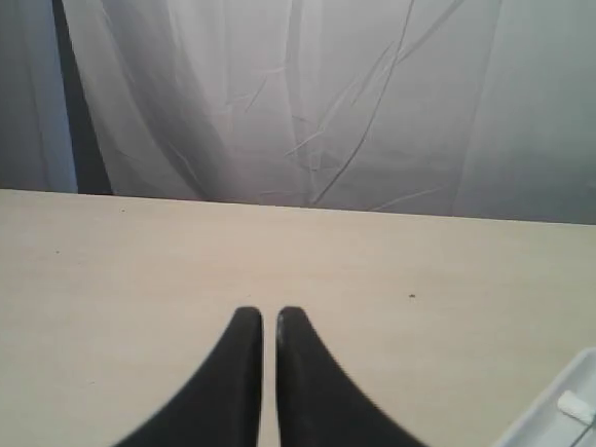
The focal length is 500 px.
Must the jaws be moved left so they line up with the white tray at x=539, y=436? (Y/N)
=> N.
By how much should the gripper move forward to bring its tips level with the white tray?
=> 0.215 m.
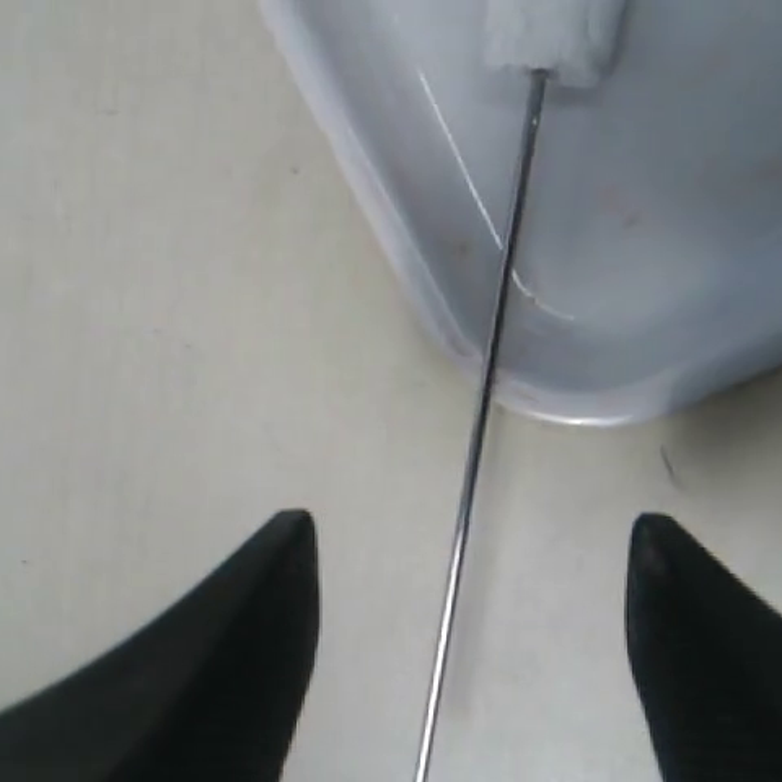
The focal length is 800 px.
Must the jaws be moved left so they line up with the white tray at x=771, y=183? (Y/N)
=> N.
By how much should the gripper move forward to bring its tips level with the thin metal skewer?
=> 0.047 m.
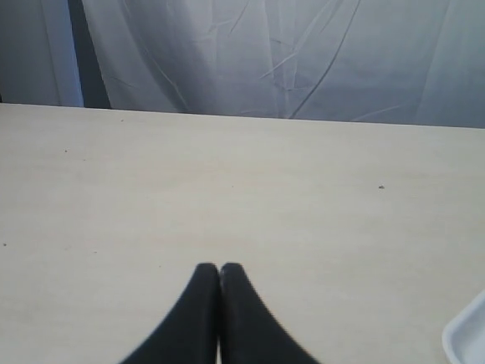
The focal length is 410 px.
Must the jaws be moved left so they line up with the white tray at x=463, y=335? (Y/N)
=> N.
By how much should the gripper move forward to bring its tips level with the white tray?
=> 0.158 m.
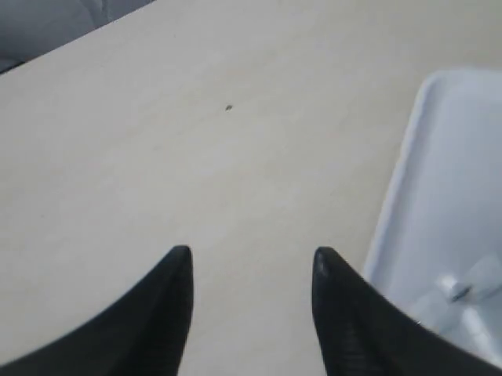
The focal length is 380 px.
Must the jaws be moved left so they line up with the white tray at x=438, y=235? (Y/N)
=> N.
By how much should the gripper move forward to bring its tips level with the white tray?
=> 0.134 m.
